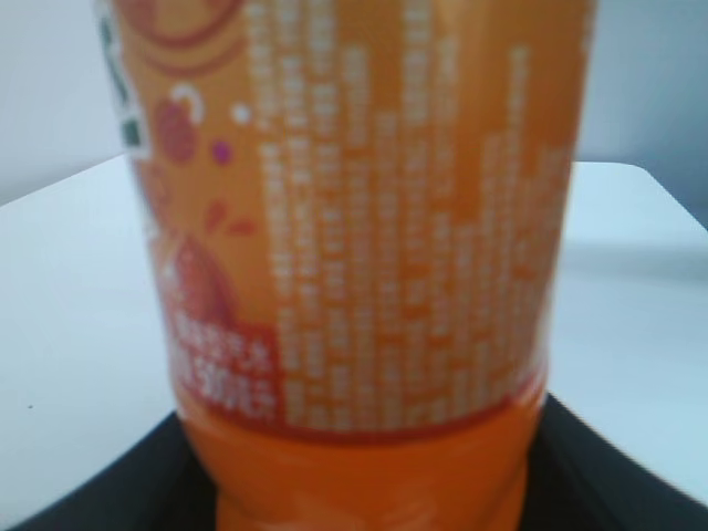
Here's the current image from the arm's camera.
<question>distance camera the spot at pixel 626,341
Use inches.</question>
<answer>The estimated depth of the spot at pixel 626,341 from the camera is 8.0 inches.</answer>
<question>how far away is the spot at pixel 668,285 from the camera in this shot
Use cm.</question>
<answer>In this image, the depth of the spot at pixel 668,285 is roughly 23.9 centimeters.</answer>
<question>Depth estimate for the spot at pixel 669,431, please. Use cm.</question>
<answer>The distance from the camera to the spot at pixel 669,431 is 16.3 centimeters.</answer>
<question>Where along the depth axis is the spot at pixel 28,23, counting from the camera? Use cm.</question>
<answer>The camera is separated from the spot at pixel 28,23 by 40.4 centimeters.</answer>
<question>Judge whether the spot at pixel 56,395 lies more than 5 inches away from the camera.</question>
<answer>yes</answer>
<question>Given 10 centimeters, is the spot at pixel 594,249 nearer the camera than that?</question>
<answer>no</answer>
